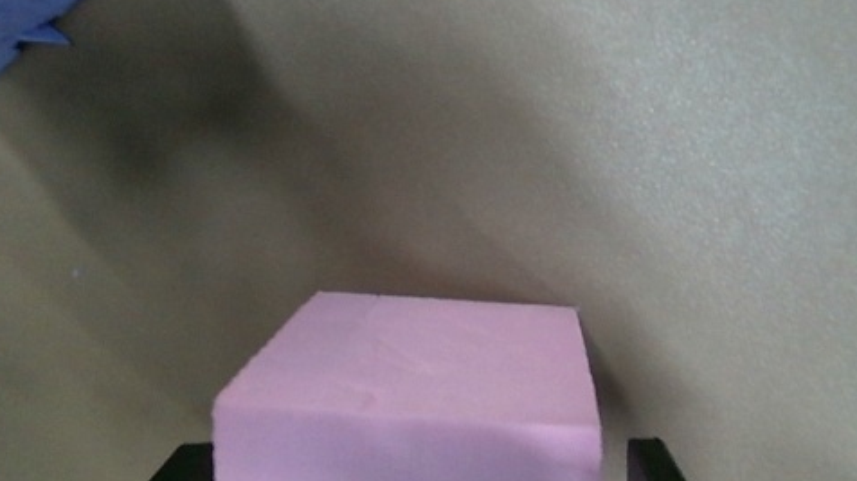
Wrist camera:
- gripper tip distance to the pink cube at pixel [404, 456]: 61 millimetres
